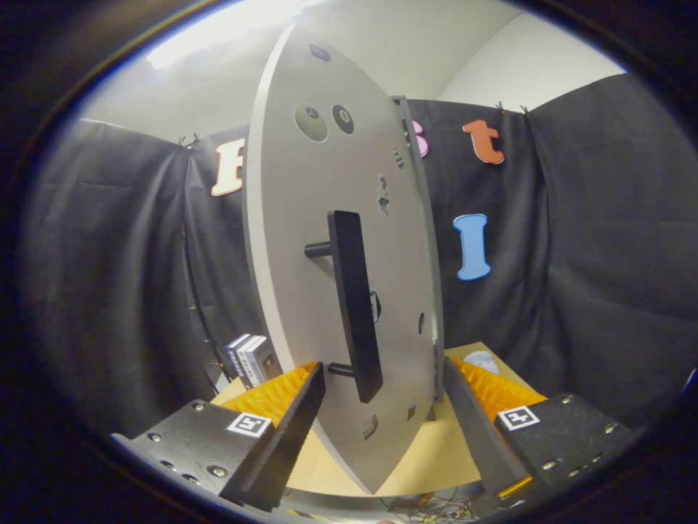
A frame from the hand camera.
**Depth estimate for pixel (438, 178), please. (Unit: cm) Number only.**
83.7

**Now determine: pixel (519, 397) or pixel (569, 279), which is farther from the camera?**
pixel (569, 279)

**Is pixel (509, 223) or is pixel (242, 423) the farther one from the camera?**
pixel (509, 223)

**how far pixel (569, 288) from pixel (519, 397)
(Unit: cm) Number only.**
106.3

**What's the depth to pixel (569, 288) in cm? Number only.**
69.1

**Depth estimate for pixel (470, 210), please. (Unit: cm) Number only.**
84.7

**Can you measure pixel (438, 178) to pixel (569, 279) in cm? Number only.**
76.6

